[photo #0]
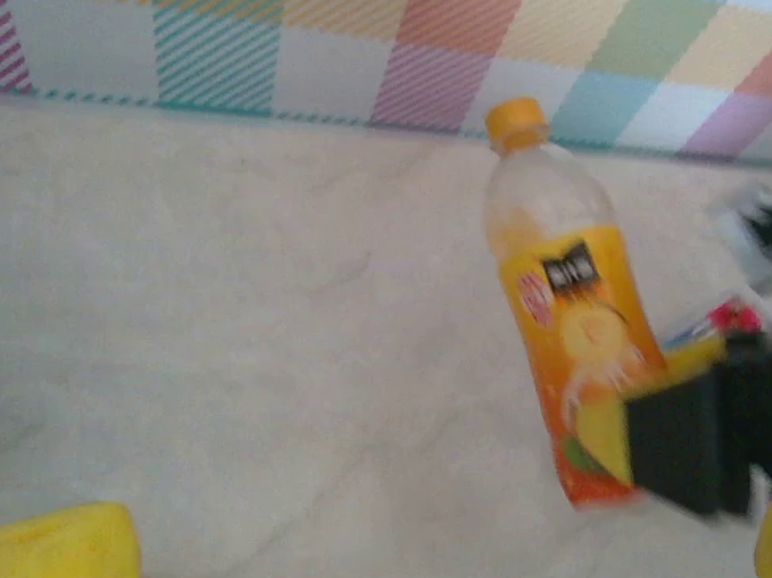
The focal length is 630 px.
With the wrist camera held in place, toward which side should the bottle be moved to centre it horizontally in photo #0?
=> Left
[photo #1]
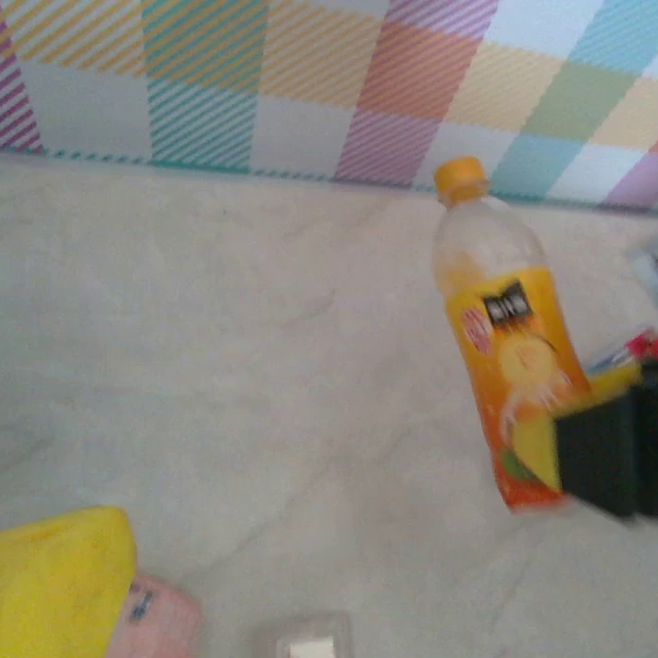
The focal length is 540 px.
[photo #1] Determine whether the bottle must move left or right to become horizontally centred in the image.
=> Left
